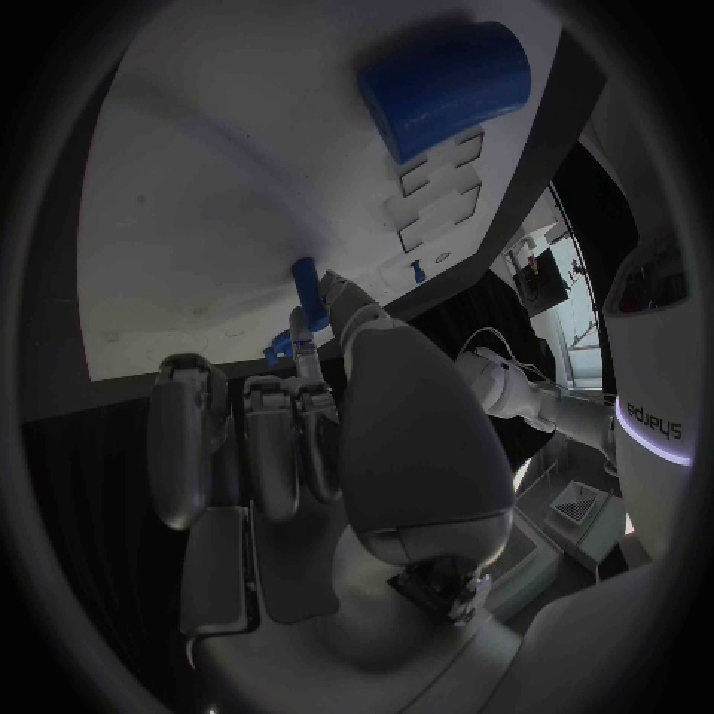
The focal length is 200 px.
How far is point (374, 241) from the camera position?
0.156 meters

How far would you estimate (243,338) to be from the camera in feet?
0.689

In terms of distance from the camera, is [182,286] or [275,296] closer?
[182,286]

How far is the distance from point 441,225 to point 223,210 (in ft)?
0.488

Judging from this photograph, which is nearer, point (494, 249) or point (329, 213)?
point (329, 213)

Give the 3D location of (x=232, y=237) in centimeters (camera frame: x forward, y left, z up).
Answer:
(8.0, 5.6, 4.6)

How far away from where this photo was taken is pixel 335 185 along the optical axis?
0.091 m

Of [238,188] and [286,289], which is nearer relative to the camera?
[238,188]

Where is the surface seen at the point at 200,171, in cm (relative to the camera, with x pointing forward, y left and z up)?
(4.7, 5.3, 5.2)

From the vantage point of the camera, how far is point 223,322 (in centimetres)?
14.0

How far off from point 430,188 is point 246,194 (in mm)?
102

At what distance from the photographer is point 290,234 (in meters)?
0.099

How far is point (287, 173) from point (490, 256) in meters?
0.458

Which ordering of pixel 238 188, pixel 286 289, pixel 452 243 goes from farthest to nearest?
1. pixel 452 243
2. pixel 286 289
3. pixel 238 188

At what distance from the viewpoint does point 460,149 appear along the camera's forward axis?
3.06 inches

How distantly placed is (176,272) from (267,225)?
0.050m

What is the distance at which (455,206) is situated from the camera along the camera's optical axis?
11.8 cm

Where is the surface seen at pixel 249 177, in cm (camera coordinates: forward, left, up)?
(6.1, 4.0, 5.6)

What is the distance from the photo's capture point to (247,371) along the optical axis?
360 millimetres

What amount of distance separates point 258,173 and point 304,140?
0.021 m

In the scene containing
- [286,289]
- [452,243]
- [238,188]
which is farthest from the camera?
[452,243]

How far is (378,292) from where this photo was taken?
27.3 centimetres

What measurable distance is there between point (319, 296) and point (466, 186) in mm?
114
